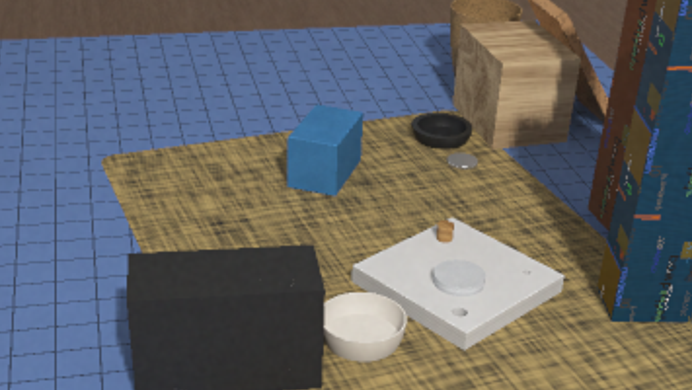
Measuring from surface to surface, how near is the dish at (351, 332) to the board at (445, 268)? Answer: 1.2 centimeters
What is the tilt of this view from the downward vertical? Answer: 61°
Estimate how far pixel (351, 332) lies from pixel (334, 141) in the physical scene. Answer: 18.5 centimeters
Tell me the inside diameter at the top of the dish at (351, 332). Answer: 5.0 centimeters
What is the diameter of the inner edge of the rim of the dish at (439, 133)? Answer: 4.1 centimeters
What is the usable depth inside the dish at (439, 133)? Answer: 0.9 centimeters
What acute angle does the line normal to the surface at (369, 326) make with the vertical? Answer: 1°
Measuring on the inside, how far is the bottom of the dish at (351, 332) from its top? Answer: 1.4 centimeters
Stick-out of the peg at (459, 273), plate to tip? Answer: 0.6 centimeters
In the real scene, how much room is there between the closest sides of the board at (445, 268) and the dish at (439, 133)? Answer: 13.0 centimeters
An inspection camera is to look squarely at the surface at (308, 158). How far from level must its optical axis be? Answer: 0°
